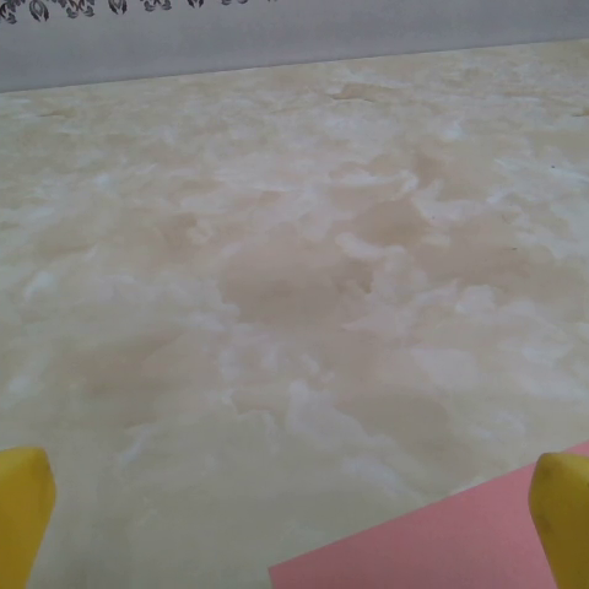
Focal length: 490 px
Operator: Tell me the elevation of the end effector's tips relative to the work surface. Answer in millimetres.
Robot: The tool tip's height over the work surface is 72 mm.
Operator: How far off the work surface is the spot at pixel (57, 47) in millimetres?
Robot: Relative to the work surface, the height of the spot at pixel (57, 47) is 16 mm.
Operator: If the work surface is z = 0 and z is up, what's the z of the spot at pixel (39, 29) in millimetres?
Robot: Measured up from the work surface, the spot at pixel (39, 29) is at 30 mm.
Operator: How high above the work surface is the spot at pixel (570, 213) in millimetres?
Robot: Relative to the work surface, the height of the spot at pixel (570, 213) is 0 mm.
